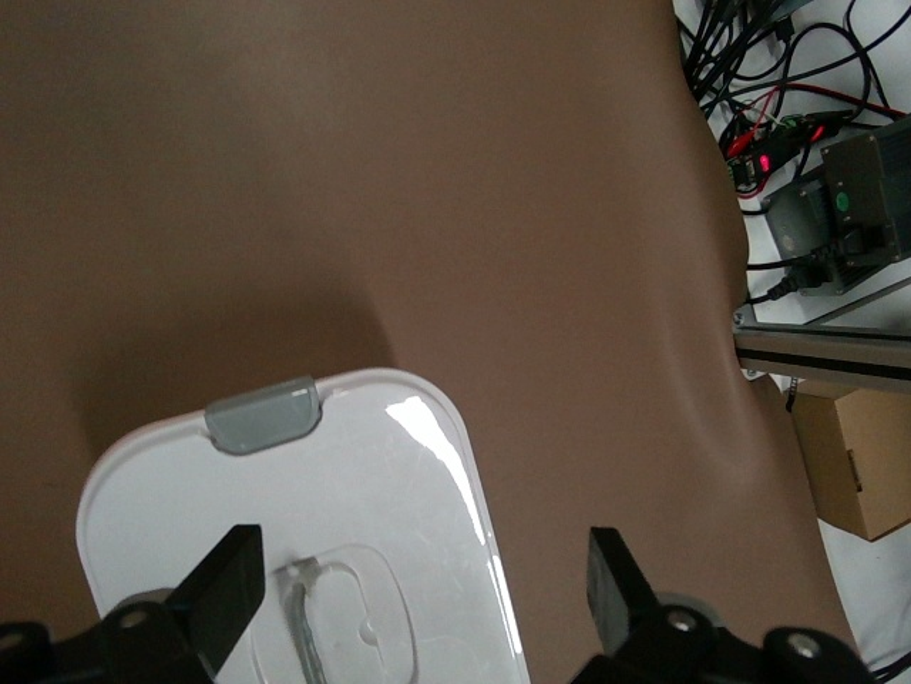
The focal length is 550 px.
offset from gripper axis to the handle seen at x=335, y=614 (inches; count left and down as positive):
(2.8, 5.0)
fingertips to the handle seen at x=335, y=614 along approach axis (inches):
7.1
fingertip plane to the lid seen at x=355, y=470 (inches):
7.2
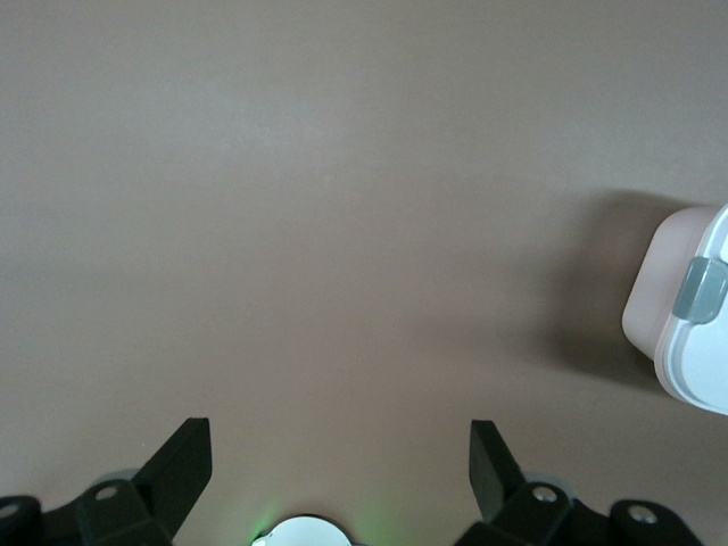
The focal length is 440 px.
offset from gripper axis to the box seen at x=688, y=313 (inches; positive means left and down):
(-13.1, -0.1)
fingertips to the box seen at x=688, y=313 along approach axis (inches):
11.0
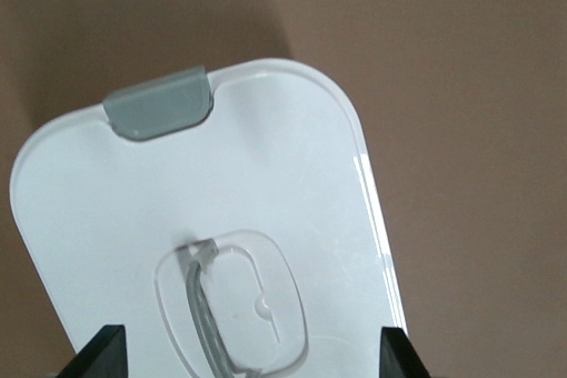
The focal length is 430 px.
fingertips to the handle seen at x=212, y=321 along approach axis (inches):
5.1
